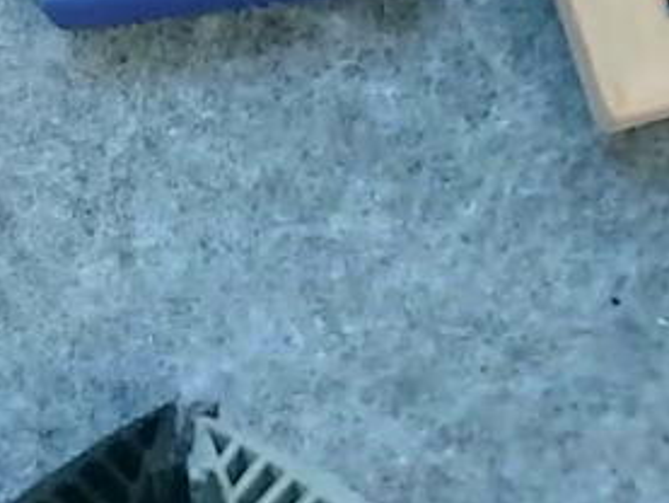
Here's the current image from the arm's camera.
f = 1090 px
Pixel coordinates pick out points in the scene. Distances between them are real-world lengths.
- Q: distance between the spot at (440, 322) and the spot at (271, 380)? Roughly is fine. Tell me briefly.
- Close to 22 mm.
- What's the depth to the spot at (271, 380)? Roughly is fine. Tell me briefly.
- Depth: 133 mm.
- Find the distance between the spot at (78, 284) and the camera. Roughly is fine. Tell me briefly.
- The depth is 136 mm.
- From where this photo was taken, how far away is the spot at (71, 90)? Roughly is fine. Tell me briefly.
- That's 138 mm.
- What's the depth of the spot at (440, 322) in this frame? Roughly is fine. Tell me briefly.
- Depth: 131 mm.
